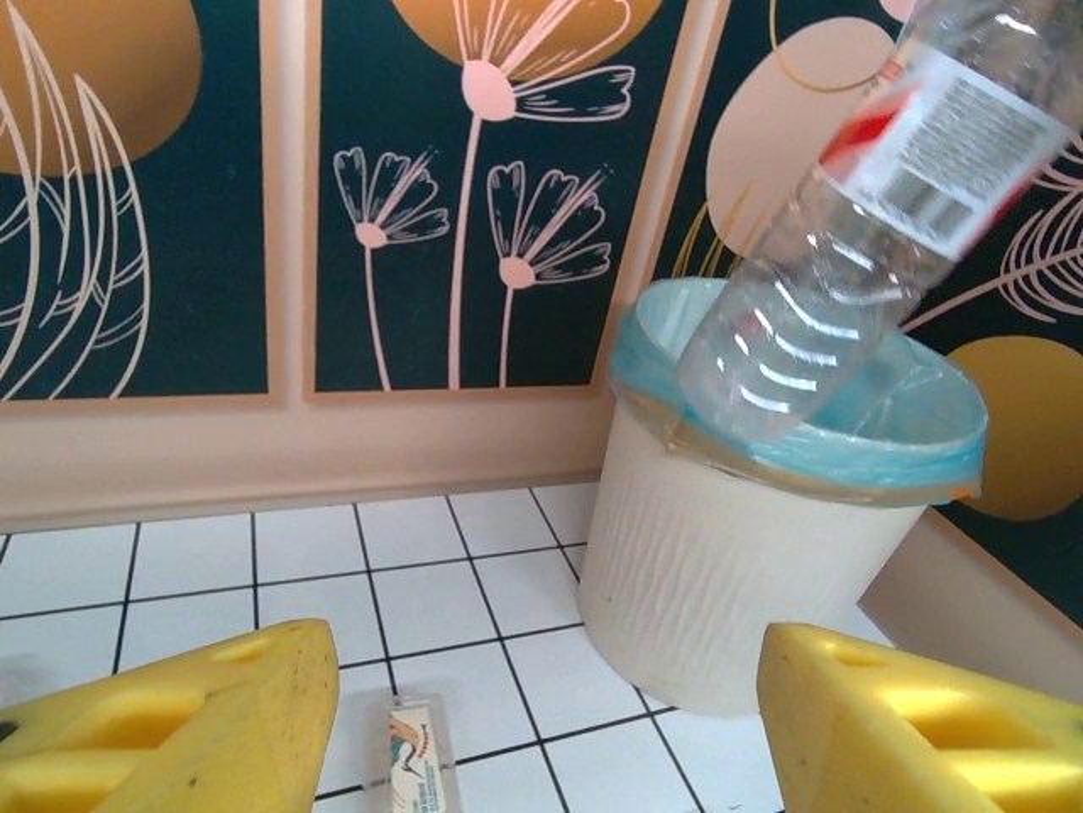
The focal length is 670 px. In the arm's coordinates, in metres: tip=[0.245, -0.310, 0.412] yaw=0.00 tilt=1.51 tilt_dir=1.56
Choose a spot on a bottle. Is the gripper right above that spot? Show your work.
Bottle: at (975, 100)
Going straight down, the gripper lands: below the picture
Offset right in the picture ≈ 0.117 m
Offset up in the picture ≈ 0.161 m
Picture right, in the arm's axes = (cos(yaw), sin(yaw)) = (cos(0.00), sin(0.00)) = (1.000, 0.000)
Picture up, in the arm's axes = (-sin(yaw), cos(yaw)) = (0.000, 1.000)
Move = offset right × picture right + offset up × picture up = 0.117 × (1.000, 0.000) + 0.161 × (0.000, 1.000) = (0.117, 0.161) m
New position = tip + move = (0.245, -0.310) + (0.117, 0.161) = (0.362, -0.149) m
Distance to move = √(0.117² + 0.161²) = 0.199 m
Lined up (within 0.02 m)? 0.199 ≥ 0.02, so no
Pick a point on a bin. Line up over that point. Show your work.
Bin: at (723, 537)
Going straight down, the gripper lands: below the picture
Offset right in the picture ≈ 0.168 m
Offset up in the picture ≈ 0.288 m
Picture right, in the arm's axes = (cos(yaw), sin(yaw)) = (cos(0.00), sin(0.00)) = (1.000, 0.000)
Picture up, in the arm's axes = (-sin(yaw), cos(yaw)) = (0.000, 1.000)
Move = offset right × picture right + offset up × picture up = 0.168 × (1.000, 0.000) + 0.288 × (0.000, 1.000) = (0.168, 0.288) m
New position = tip + move = (0.245, -0.310) + (0.168, 0.288) = (0.413, -0.022) m
Distance to move = √(0.168² + 0.288²) = 0.333 m
Lined up to begin with (within 0.02 m)? 0.333 ≥ 0.02, so no
